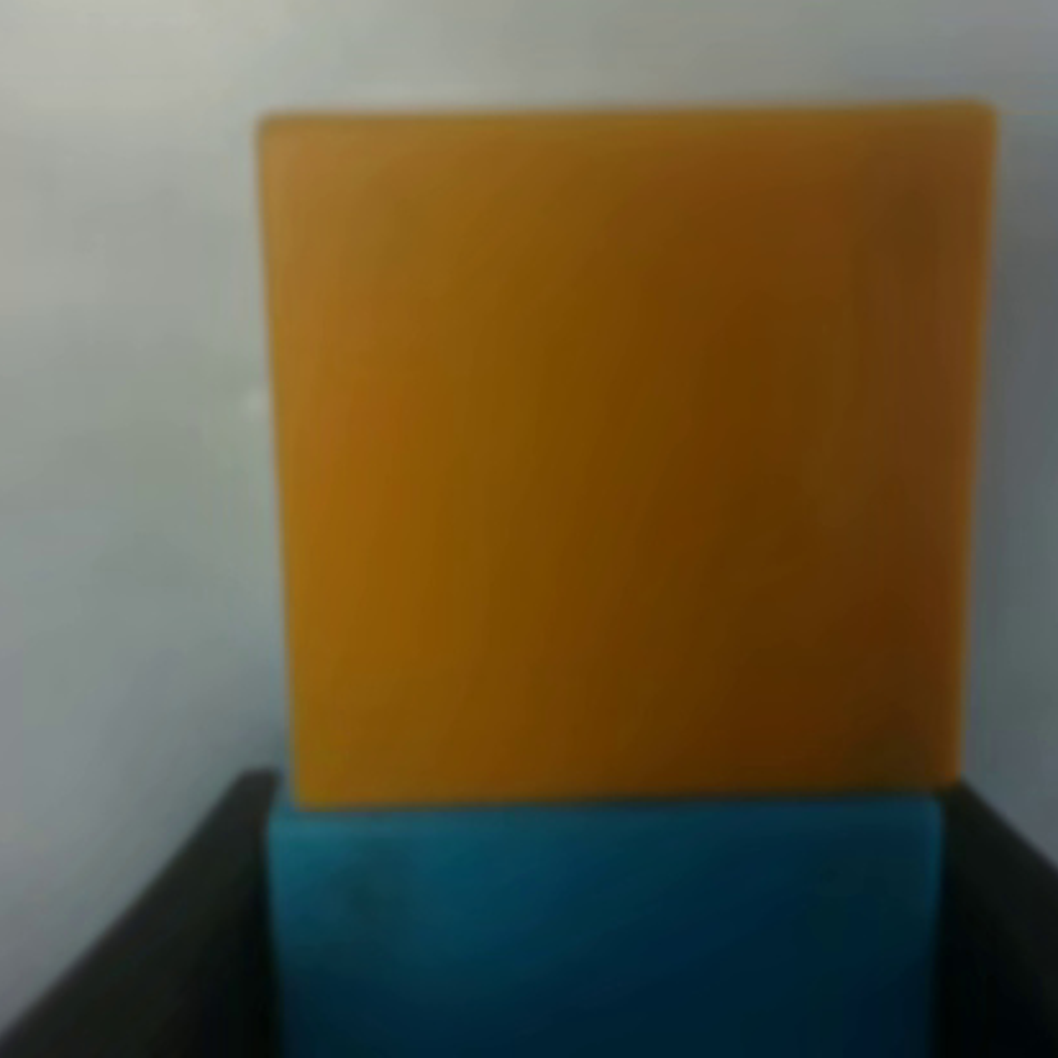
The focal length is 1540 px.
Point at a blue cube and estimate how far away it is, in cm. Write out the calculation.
Pixel: (608, 918)
Edge pixels: (270, 926), (936, 926)
Size in pixels = 936 - 270 = 666 px
Real size ≈ 4.5 cm
Depth = focal length · real size / size in pixels = 1540 · 4.5 / 666 = 10.4 cm
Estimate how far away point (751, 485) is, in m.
0.098
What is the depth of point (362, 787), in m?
0.103
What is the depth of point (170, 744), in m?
0.125
